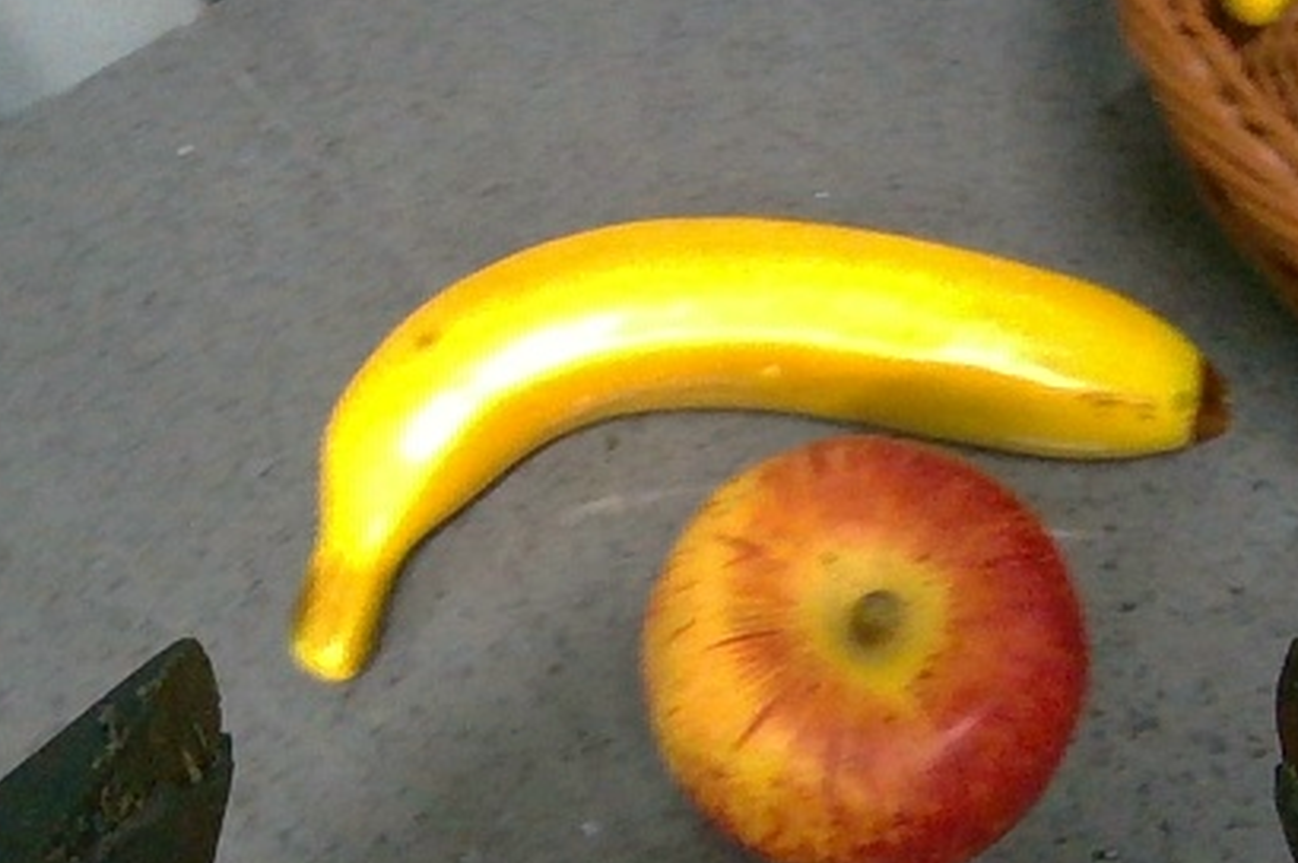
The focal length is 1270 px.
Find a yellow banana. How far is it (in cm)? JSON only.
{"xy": [845, 325], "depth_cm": 25.4}
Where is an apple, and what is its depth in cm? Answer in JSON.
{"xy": [867, 642], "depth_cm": 18.8}
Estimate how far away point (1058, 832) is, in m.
0.229
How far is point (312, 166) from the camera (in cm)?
35.0
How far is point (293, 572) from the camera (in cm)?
27.8
